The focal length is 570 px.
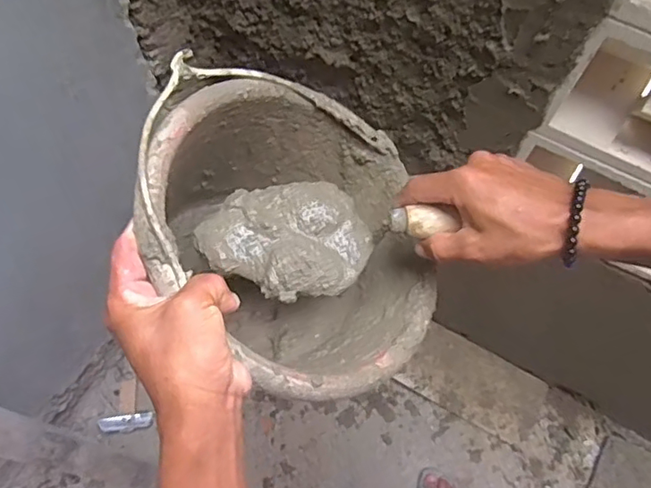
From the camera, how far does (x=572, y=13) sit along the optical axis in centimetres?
58.7

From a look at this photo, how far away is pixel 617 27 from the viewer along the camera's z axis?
575 millimetres

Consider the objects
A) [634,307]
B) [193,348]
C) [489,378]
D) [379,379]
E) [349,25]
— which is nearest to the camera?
[193,348]

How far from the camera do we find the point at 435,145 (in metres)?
0.868

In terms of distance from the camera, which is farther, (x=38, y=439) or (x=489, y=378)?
(x=489, y=378)

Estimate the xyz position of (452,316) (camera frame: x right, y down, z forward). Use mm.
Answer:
(324, 185, 1449)

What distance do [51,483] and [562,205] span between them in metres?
1.312

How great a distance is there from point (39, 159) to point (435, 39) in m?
0.548

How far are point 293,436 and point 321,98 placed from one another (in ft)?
3.328

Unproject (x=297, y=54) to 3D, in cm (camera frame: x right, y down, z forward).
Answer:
(-4.2, -28.3, 84.8)

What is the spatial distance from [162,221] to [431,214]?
192 millimetres

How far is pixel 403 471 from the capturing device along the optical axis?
4.307 ft

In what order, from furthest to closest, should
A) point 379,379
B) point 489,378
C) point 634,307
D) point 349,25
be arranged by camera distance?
1. point 489,378
2. point 634,307
3. point 349,25
4. point 379,379

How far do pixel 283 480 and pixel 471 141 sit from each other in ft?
2.869

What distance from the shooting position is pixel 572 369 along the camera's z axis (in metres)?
1.394

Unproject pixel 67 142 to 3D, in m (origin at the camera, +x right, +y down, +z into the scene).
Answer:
(-0.361, -0.142, 0.799)

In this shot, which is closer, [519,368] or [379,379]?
[379,379]

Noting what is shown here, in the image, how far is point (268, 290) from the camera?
1.402ft

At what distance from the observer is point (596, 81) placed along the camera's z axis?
0.694m

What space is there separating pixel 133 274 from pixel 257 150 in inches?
7.82

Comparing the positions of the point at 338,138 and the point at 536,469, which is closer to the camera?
the point at 338,138

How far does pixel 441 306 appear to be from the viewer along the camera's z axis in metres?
1.451

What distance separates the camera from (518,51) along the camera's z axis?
657 mm
